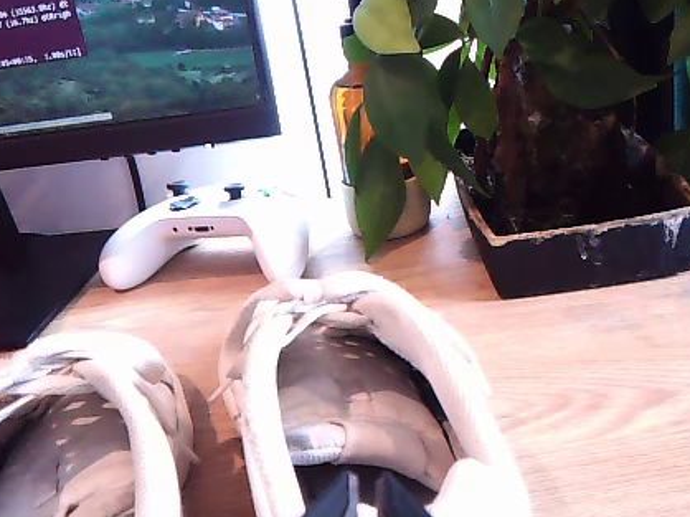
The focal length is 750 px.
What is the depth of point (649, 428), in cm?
33.4
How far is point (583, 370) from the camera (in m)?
0.378
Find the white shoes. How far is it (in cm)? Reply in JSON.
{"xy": [48, 484], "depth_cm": 27.7}
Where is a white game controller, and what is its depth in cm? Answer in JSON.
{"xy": [203, 227], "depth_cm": 53.2}
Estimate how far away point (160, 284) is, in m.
0.550
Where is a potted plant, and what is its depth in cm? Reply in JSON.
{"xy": [575, 185], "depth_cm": 49.7}
